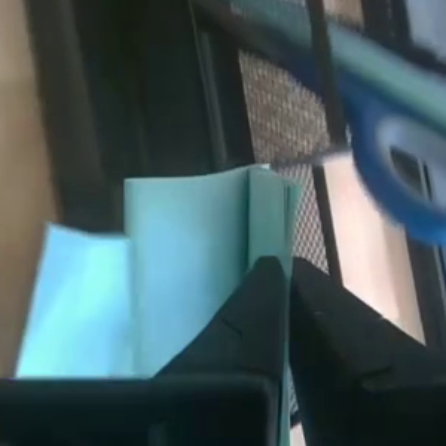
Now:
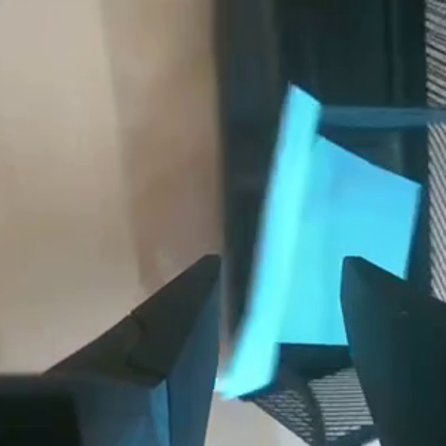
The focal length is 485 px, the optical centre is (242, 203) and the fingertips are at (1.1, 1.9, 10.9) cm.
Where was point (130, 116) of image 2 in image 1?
out of view
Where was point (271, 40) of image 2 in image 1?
[91, 124]
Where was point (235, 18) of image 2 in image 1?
[60, 102]
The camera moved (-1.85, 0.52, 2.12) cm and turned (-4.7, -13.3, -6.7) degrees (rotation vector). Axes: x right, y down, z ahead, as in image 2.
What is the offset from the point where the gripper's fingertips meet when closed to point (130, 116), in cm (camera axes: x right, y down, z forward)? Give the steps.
In image 1: out of view, so can't triangulate
Estimated depth ≈ 16.6 cm
Right of the camera = (x - centre x) * depth / focal length = (130 - 242) * 16.6 / 485 = -3.8 cm
Down from the camera = (y - centre y) * depth / focal length = (116 - 203) * 16.6 / 485 = -3.0 cm
Offset = (right, down, depth) - fingertips = (-3.8, -3.0, 16.6) - (1.1, 1.9, 10.9) = (-4.9, -4.9, 5.7) cm
Between the fingers? no
